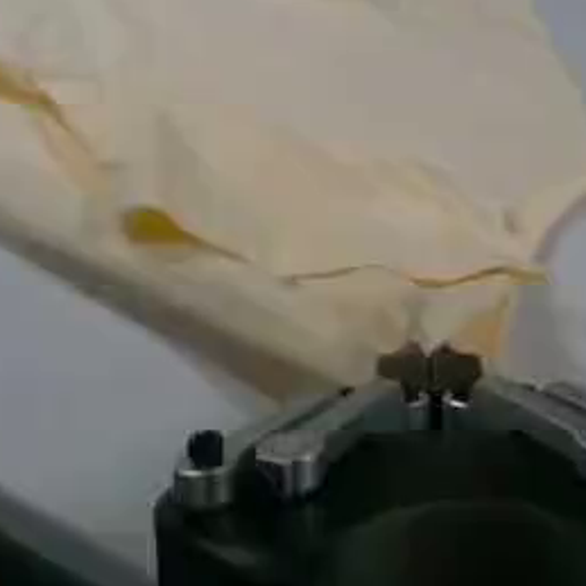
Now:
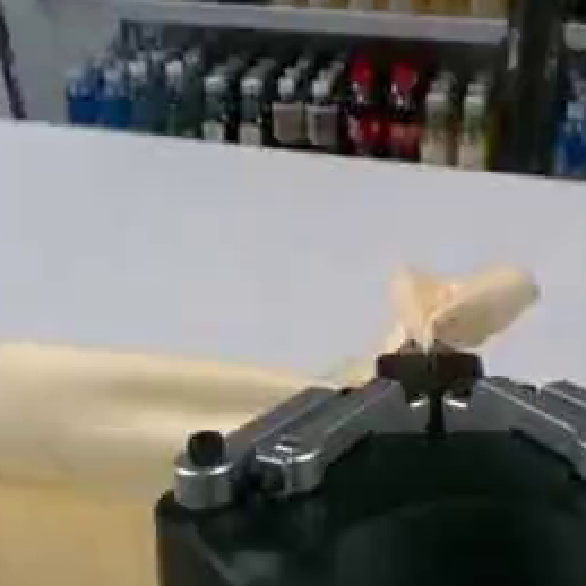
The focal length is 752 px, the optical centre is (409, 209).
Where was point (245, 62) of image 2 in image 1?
out of view
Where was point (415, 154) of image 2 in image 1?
out of view
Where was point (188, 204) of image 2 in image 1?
out of view
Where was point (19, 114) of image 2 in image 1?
out of view
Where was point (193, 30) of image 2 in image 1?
out of view
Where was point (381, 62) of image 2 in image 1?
out of view
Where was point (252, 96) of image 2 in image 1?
out of view
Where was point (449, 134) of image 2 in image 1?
out of view
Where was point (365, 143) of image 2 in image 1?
out of view
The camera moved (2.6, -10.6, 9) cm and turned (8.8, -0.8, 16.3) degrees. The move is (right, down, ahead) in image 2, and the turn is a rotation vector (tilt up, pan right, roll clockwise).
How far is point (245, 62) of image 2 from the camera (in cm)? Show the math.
In image 1: out of view, so can't triangulate
Depth by eye ≈ 153.9 cm
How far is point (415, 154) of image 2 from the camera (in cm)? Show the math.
In image 1: out of view, so can't triangulate
Depth by eye ≈ 142.4 cm
